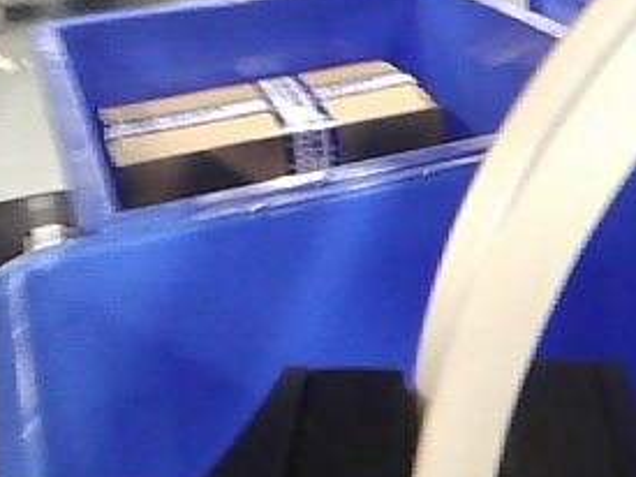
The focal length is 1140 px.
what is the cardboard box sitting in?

a blue bin

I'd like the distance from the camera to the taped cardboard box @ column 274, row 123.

0.912 metres

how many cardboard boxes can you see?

just one

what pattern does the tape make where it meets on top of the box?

a cross shape

